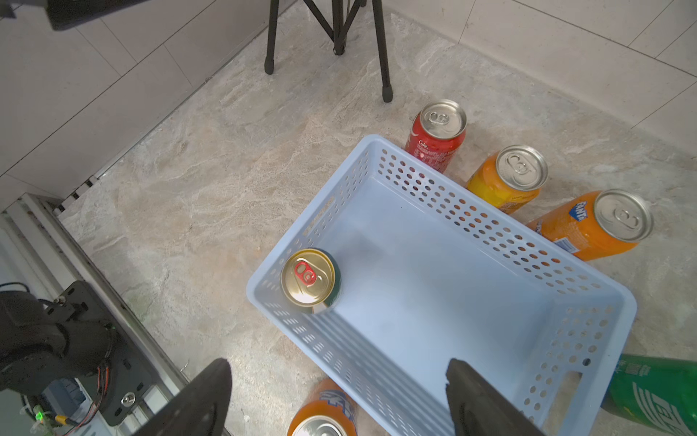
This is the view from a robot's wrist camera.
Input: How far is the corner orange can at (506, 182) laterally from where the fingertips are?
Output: 18.3 centimetres right.
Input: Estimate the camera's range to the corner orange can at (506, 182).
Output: Roughly 26.7 centimetres.
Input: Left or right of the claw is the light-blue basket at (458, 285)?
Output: Right.
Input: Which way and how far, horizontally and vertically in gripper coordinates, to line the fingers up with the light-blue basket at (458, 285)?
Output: 16.8 centimetres right, 12.9 centimetres down.
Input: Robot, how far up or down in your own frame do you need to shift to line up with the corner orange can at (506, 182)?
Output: 1.3 centimetres up.
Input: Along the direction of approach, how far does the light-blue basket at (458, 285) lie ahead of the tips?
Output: Roughly 21.5 centimetres.
